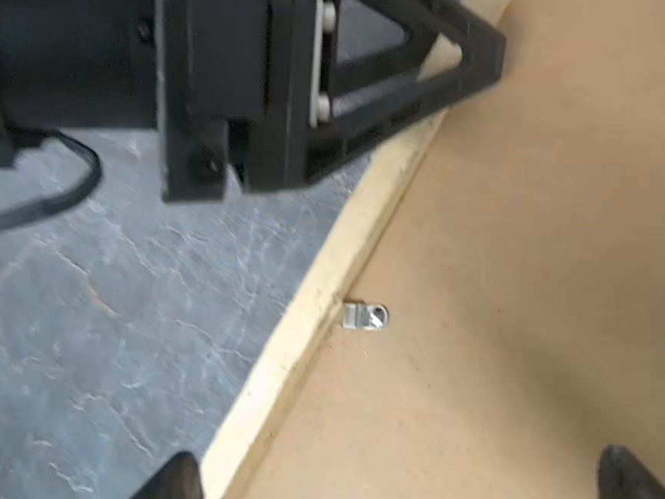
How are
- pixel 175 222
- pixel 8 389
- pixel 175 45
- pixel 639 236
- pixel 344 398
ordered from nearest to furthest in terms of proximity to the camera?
pixel 175 45 → pixel 639 236 → pixel 344 398 → pixel 175 222 → pixel 8 389

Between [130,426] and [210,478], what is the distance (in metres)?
0.05

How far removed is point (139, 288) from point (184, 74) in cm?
16.5

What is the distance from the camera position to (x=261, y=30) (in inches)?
4.42

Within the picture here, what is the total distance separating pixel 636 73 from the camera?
14.9cm

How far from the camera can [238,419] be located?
20.8 centimetres

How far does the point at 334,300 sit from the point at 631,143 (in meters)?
0.11

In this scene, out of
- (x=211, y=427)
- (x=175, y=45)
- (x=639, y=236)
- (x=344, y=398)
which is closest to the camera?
(x=175, y=45)

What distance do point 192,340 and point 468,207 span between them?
13.1 cm

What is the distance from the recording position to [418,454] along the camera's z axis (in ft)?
0.57

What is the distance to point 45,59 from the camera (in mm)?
121

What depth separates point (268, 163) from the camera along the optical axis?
0.13 meters

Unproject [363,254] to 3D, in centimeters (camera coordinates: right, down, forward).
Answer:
(1.3, 0.1, 19.1)

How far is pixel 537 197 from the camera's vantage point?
0.16m

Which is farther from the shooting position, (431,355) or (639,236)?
(431,355)

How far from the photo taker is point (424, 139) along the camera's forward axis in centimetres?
18.1

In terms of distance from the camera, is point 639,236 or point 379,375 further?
point 379,375

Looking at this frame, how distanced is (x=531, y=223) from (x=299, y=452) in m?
0.11

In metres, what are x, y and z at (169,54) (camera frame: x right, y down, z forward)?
(-0.032, -0.037, 0.105)

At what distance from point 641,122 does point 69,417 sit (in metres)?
0.27

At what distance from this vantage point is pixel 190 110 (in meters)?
0.11

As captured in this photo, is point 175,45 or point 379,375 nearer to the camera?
point 175,45

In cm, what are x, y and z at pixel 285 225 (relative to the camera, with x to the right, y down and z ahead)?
(-1.8, -1.0, 22.0)
